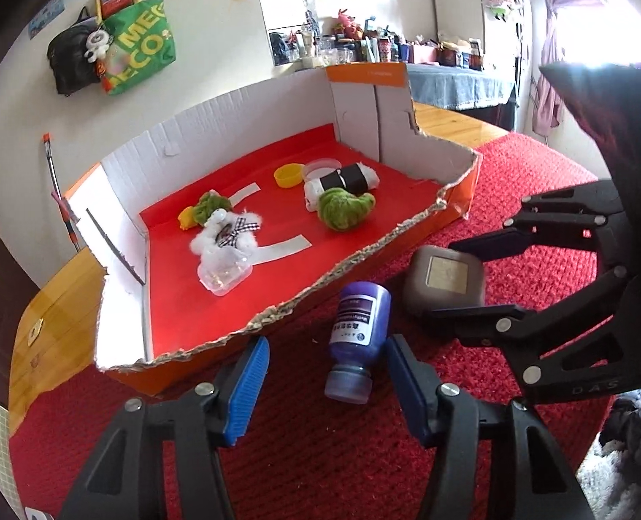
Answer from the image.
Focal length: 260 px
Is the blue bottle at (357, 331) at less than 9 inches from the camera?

Yep.

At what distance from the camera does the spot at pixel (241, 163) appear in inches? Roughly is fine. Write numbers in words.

Eleven inches.

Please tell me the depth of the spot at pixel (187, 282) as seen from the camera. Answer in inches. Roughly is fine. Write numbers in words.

Seven inches.

